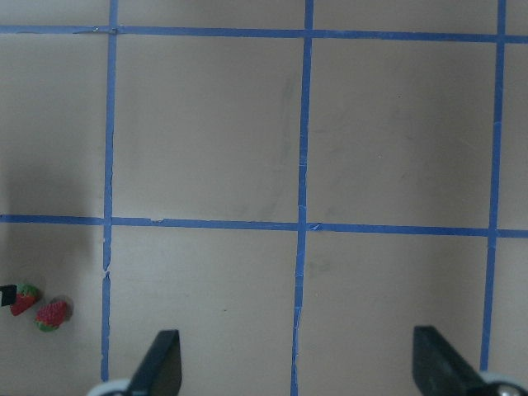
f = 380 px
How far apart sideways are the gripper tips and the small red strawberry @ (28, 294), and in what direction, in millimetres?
306 millimetres left
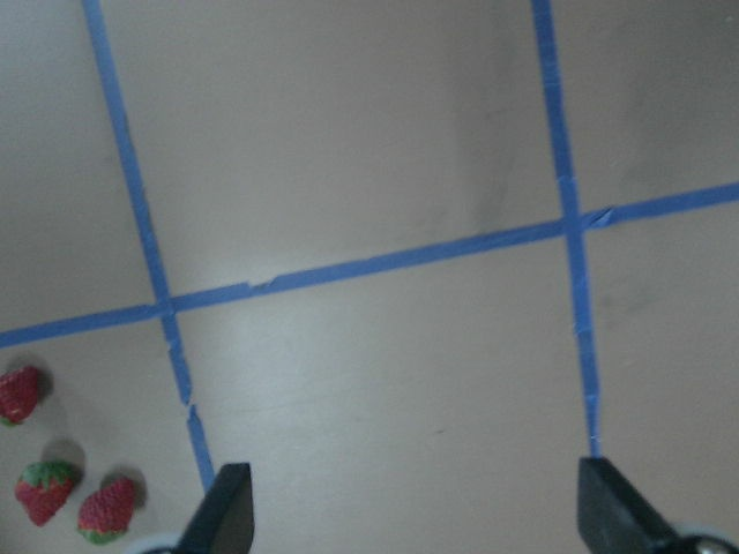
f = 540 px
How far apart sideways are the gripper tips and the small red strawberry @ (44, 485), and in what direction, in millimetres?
214 millimetres left
